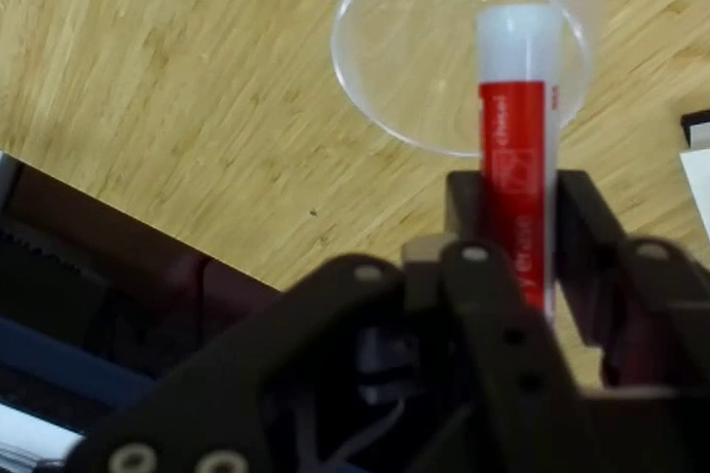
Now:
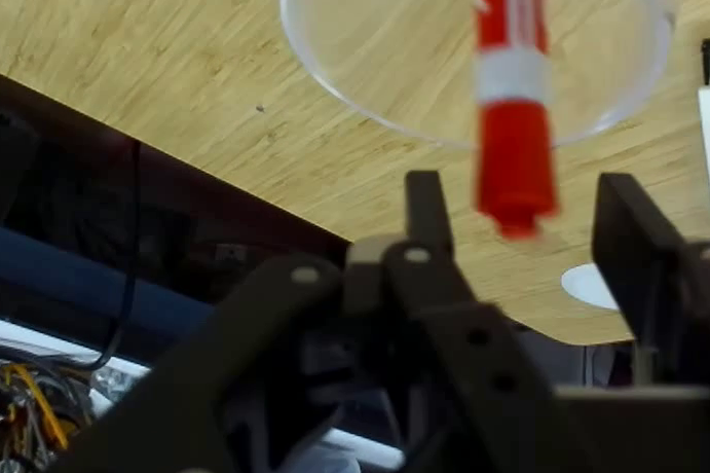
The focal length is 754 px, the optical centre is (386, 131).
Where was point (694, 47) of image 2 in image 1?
[675, 123]
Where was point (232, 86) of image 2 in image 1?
[288, 192]
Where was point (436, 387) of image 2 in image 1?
on the gripper
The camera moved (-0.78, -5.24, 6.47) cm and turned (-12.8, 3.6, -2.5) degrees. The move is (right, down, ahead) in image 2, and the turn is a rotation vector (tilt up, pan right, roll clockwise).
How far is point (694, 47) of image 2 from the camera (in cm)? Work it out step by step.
Same point in image 1: (675, 123)
Lens distortion: small
Without the rotation = (675, 123) rotated by (12.8, -3.6, 2.5) degrees = (632, -35)
Parallax in y = -35 - 47 = -82 px
Pixels from centre = -35 - 131 = -166 px
Depth = (focal length * move down - pixels from centre * move ahead) / parallax = (754 * (-5.24) - (-166) * 6.47) / (-82) = (-3950.96 - (-1074.02)) / (-82) = -2876.94 / (-82) = 35.1 cm
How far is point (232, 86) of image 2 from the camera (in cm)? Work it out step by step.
Same point in image 1: (288, 192)
Lens distortion: small
Without the rotation = (288, 192) rotated by (12.8, -3.6, 2.5) degrees = (239, 17)
Parallax in y = 17 - 86 = -69 px
Pixels from centre = 17 - 131 = -114 px
Depth = (focal length * move down - pixels from centre * move ahead) / parallax = (754 * (-5.24) - (-114) * 6.47) / (-69) = (-3950.96 - (-737.58)) / (-69) = -3213.38 / (-69) = 46.6 cm
